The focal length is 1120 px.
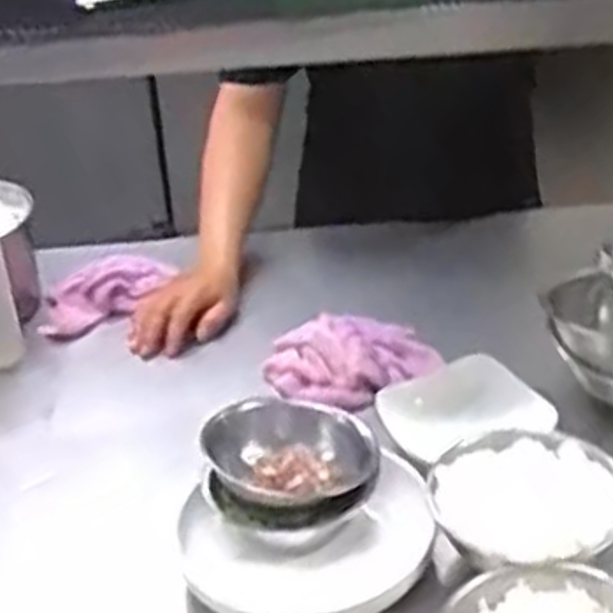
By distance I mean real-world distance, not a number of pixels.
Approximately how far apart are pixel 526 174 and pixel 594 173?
23.8 cm

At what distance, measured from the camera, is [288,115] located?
1.508 m

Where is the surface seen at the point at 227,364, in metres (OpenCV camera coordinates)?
(-0.093, 0.069, 1.337)

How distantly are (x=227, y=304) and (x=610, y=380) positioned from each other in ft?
1.549

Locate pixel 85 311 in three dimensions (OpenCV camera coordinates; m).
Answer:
(-0.274, 0.007, 1.409)

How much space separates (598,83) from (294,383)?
2.658ft

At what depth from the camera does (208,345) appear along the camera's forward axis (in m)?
1.345

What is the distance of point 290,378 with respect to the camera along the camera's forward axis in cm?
124.5

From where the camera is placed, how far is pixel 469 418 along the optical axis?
3.710ft

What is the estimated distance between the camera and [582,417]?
1.275 meters

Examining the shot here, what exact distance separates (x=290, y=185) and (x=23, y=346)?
0.470m

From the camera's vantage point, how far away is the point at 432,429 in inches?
44.80

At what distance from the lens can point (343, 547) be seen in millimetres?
1016

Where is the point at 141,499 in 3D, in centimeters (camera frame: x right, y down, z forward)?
(-17.9, 21.0, 122.9)

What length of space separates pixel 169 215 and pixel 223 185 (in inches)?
37.07

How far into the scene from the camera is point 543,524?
0.924 metres

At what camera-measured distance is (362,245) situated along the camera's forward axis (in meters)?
1.563

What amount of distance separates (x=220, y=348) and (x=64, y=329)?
0.206m
